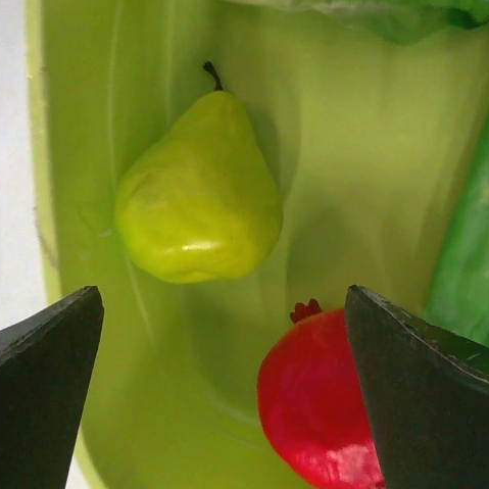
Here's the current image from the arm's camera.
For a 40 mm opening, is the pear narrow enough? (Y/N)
N.
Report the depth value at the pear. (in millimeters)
173
